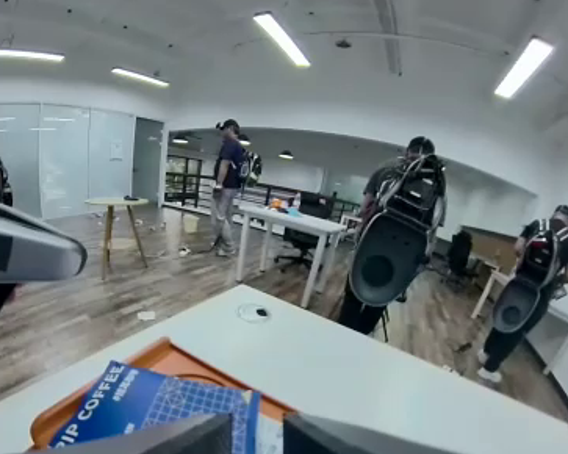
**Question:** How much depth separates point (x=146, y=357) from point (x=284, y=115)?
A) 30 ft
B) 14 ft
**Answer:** B) 14 ft

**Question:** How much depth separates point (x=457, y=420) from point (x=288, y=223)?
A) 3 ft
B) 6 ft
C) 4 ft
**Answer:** B) 6 ft

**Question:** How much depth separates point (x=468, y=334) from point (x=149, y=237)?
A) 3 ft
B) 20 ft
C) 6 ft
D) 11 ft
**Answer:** A) 3 ft

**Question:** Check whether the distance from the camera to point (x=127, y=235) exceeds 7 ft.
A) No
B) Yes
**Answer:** B) Yes

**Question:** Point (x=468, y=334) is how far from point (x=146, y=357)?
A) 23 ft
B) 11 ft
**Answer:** B) 11 ft

